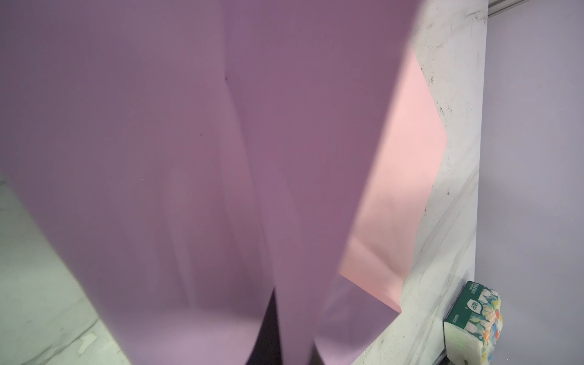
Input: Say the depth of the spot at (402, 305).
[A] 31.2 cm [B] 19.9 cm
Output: A
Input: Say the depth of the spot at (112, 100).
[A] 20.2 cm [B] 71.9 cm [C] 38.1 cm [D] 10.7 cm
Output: D
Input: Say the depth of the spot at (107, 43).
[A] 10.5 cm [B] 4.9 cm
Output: A
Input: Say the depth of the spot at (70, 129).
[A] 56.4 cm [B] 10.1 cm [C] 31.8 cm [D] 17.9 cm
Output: B
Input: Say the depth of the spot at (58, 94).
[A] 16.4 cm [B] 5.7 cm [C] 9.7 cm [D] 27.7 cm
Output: C
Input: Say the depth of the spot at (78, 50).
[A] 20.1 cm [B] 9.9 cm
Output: B
